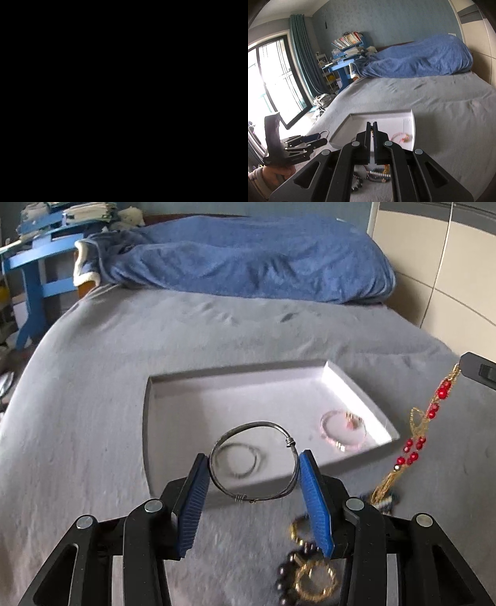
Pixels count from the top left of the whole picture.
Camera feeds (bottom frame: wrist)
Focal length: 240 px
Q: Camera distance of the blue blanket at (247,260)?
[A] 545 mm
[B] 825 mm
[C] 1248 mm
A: B
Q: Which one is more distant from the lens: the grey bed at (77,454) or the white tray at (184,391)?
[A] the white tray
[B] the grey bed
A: A
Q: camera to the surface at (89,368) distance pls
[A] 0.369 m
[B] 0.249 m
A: A
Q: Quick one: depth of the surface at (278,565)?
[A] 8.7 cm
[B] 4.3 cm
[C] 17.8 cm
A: C
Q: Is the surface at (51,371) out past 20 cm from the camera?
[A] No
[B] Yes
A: B
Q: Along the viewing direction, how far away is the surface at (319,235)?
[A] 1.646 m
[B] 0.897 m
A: B
